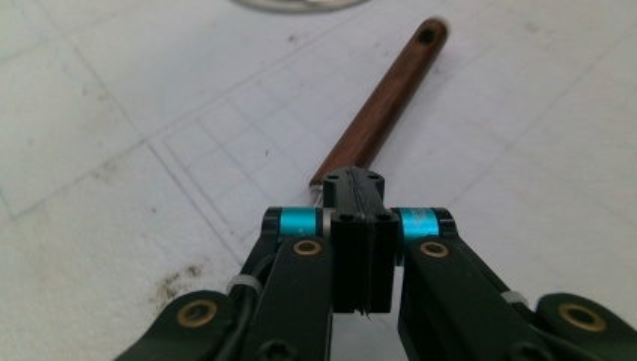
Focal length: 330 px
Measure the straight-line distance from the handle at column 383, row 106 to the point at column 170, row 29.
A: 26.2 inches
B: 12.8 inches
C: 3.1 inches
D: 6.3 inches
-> D: 6.3 inches
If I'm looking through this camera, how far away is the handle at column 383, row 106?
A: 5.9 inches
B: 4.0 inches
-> A: 5.9 inches
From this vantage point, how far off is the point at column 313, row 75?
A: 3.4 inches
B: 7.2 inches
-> B: 7.2 inches
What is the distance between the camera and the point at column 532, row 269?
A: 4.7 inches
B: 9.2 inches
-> A: 4.7 inches
